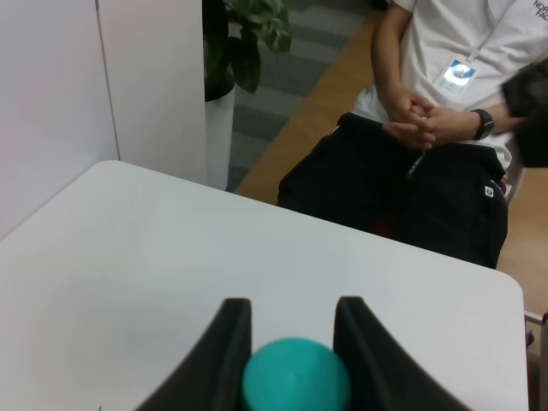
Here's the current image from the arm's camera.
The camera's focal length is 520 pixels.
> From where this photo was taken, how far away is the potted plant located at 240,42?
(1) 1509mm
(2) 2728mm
1
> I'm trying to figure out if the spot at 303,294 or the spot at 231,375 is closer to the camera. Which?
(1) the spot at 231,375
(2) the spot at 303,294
1
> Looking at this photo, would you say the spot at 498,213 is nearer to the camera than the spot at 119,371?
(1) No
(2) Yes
1
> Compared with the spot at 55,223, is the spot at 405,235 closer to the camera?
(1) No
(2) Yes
1
